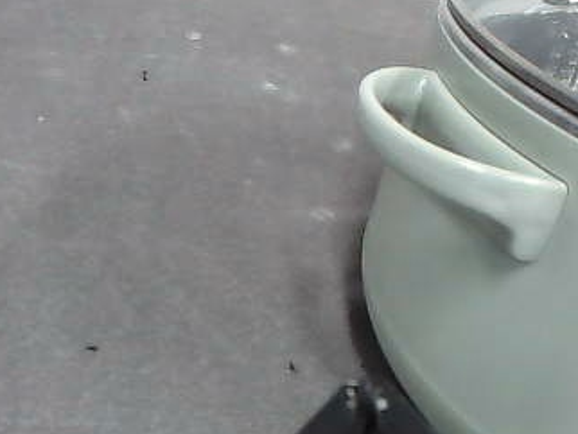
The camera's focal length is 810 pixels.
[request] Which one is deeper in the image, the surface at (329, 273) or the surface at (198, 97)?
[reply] The surface at (198, 97)
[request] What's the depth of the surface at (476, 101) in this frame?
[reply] Approx. 23.4 centimeters
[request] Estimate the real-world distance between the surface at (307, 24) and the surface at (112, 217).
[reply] Approx. 31.9 centimeters
